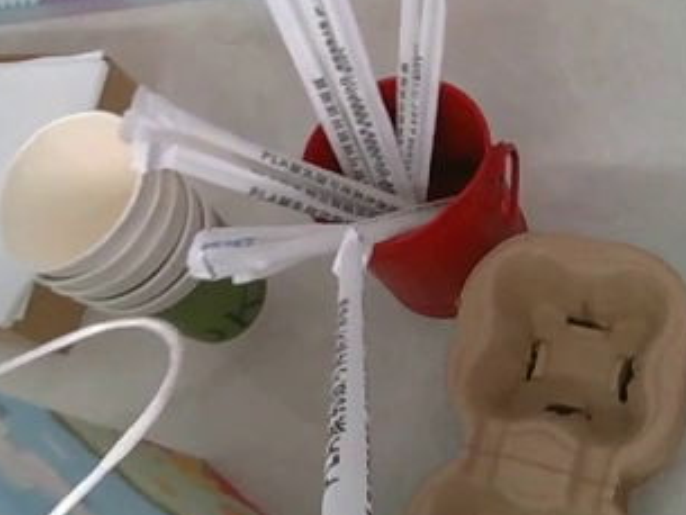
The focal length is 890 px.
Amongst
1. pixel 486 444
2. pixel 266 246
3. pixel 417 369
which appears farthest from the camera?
pixel 417 369

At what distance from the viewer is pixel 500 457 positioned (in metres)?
0.389

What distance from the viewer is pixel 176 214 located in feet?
1.472

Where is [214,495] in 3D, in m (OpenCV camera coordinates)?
(-0.069, 0.128, 0.470)

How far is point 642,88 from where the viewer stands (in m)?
0.528

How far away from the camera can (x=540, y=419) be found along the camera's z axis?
0.394 m

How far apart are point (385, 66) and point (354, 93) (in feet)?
0.530

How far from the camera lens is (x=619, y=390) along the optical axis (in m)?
0.420

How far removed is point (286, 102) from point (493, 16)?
15.2cm

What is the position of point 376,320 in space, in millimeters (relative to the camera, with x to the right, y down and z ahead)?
(20, 38, 536)

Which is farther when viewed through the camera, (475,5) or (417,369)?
(475,5)

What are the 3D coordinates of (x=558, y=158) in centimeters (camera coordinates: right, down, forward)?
(12.9, -5.9, 53.1)

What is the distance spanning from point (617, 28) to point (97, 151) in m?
0.323

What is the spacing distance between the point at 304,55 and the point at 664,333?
8.47 inches

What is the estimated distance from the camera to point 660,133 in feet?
1.683

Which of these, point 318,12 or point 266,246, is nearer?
point 266,246

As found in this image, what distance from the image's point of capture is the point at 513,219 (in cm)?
47.7

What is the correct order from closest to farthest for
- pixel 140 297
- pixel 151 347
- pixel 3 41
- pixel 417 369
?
pixel 140 297 → pixel 417 369 → pixel 151 347 → pixel 3 41

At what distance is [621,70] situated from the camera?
53.8 centimetres

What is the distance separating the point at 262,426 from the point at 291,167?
18.3 centimetres

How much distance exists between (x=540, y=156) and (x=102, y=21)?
39.4 centimetres

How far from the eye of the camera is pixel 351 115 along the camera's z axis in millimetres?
458

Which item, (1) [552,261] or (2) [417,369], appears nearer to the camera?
(1) [552,261]
